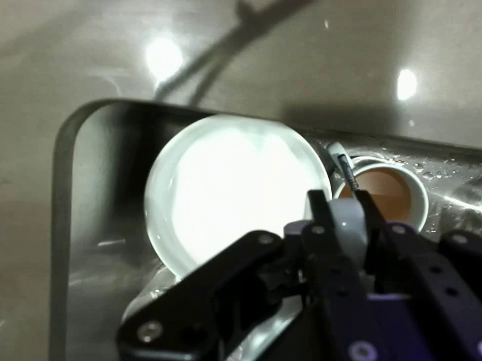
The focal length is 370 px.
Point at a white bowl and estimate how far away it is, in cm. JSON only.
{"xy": [241, 195], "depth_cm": 35.0}
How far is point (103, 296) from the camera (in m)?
0.297
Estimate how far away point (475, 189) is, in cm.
40.1
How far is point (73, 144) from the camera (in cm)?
20.3
